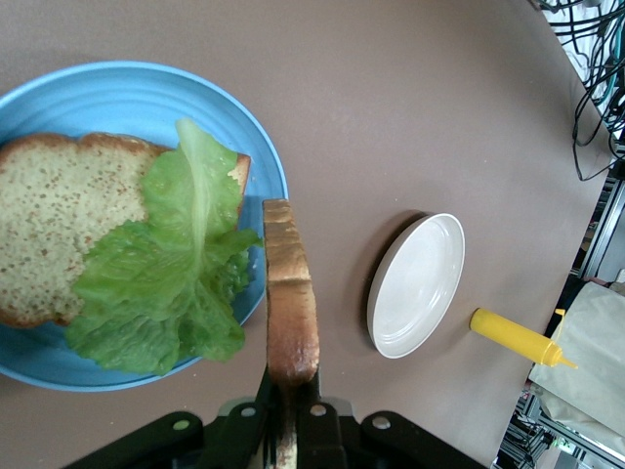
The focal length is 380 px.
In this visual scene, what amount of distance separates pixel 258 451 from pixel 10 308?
16.5 cm

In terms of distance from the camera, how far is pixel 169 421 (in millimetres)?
109

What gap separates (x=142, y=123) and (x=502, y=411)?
4.479 ft

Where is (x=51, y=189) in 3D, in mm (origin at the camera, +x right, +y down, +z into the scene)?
(-131, -25, 186)

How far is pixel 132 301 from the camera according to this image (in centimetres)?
21.1

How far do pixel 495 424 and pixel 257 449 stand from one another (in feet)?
4.47

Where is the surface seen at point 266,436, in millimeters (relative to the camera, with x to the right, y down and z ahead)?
(-15, 61, 116)

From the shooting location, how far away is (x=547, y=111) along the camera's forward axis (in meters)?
0.67

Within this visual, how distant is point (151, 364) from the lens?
0.796 feet

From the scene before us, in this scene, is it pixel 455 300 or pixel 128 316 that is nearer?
pixel 128 316

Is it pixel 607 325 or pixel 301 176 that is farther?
pixel 607 325

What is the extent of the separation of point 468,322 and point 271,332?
673 millimetres

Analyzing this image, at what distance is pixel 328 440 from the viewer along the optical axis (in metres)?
0.10

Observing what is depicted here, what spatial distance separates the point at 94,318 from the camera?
20.9cm

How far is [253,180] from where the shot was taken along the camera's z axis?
278 mm

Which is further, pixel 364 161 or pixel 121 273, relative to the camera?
pixel 364 161

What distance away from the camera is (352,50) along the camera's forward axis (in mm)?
320

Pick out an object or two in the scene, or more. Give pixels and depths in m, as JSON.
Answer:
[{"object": "lettuce", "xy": [166, 274], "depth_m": 0.218}, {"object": "plate", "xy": [117, 83], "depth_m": 0.198}, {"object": "held slice", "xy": [291, 302], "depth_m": 0.136}]
